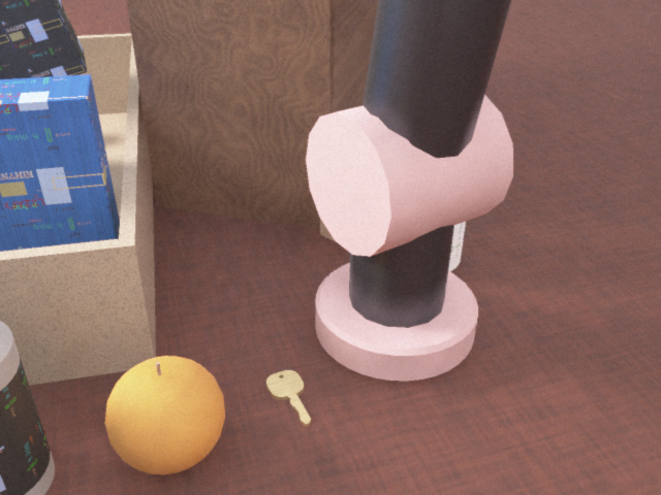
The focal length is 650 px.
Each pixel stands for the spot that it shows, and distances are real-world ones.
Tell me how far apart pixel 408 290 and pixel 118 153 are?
53.8cm

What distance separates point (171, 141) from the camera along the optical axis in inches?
28.41

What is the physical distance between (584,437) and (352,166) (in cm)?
26.5

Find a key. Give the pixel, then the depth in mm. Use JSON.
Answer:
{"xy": [288, 390], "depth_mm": 519}

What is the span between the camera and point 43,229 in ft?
1.873

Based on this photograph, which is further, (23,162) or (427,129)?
(23,162)

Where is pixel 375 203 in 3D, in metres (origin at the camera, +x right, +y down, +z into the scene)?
(0.031, -0.030, 0.450)

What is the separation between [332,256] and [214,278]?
0.410 feet

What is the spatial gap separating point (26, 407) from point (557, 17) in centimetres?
154.3

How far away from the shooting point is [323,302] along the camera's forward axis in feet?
1.850

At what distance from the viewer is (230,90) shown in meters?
0.671

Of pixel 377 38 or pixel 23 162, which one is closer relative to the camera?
pixel 377 38

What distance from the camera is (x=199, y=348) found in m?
0.565

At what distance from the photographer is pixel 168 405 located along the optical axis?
1.370 ft

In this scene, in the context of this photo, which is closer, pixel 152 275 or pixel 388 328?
pixel 388 328

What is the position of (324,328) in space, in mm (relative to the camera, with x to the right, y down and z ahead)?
(-5, 68, 548)

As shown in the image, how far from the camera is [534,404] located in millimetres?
514

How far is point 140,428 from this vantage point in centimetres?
41.3
